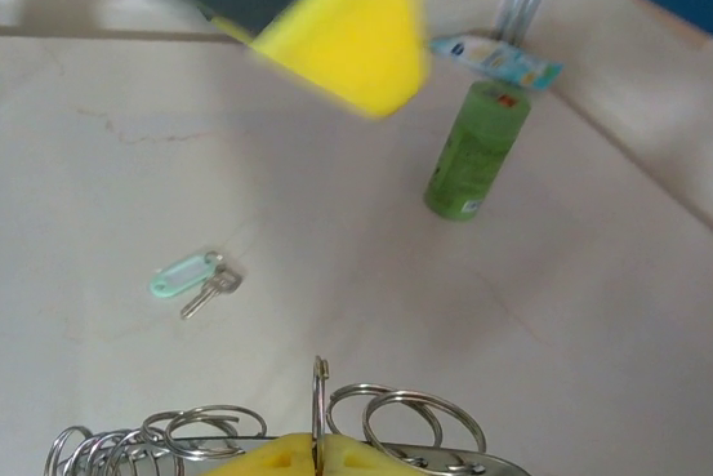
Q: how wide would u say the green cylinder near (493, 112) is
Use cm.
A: The green cylinder near (493, 112): about 4.7 cm.
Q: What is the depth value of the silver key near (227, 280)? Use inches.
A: 14.0 in from the camera.
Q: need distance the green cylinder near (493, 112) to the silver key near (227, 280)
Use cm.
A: Best guess: 23.1 cm.
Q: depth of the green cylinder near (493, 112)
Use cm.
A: Maybe 37.4 cm.
